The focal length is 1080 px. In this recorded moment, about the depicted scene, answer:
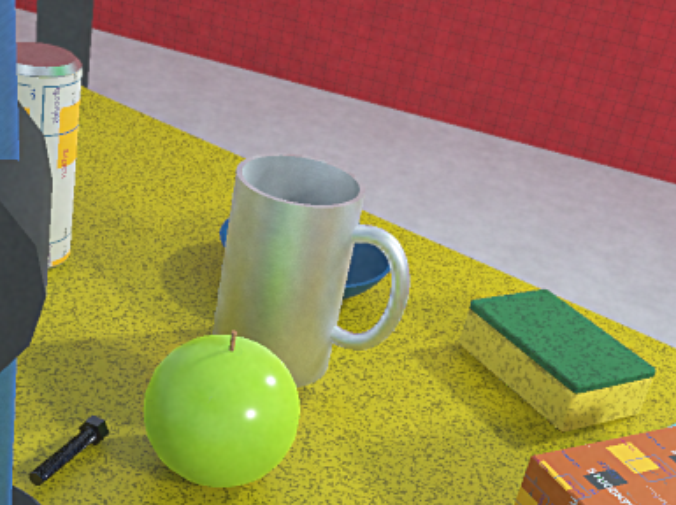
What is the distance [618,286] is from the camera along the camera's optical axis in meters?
2.798

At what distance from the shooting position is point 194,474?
494 millimetres

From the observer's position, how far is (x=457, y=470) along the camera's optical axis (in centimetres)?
57.0

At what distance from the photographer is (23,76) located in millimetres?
613

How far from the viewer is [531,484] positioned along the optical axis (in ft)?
1.590

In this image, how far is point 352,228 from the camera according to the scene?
0.584m

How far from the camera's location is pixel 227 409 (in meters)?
0.482

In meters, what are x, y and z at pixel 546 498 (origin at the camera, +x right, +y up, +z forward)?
(0.092, -0.109, 0.476)

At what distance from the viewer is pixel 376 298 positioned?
72.7cm
